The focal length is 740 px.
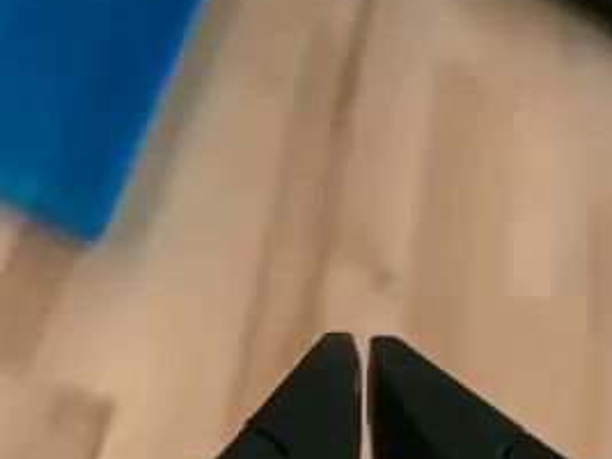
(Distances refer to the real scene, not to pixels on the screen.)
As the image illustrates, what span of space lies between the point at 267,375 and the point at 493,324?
4.13 inches

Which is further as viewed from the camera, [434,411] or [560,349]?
[560,349]

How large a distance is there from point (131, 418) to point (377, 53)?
0.207 metres

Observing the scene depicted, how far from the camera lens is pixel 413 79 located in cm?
35.6

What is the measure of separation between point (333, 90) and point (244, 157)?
6.1 centimetres

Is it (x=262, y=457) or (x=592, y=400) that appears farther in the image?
(x=592, y=400)

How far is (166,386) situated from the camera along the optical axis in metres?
0.242

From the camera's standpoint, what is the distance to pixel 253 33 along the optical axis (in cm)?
32.5

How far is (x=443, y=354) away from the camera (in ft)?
0.954

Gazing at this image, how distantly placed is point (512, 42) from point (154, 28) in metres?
0.201

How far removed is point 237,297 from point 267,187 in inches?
1.97

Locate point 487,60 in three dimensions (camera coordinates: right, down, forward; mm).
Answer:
(93, -87, 385)

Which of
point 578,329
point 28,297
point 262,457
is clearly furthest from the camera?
point 578,329

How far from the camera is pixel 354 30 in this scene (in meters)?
0.353

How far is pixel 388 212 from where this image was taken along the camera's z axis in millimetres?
313

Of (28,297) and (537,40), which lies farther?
(537,40)

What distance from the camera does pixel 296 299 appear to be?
27.7cm

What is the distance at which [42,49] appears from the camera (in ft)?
0.880

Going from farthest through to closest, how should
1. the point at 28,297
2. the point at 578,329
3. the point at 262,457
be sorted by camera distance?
the point at 578,329 → the point at 28,297 → the point at 262,457

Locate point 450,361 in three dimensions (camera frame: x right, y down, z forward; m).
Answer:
(0.056, 0.052, 0.291)

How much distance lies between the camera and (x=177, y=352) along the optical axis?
0.818 ft

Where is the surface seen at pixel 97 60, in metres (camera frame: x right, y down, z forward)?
(-0.078, -0.063, 0.277)

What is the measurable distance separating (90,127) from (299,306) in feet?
0.325
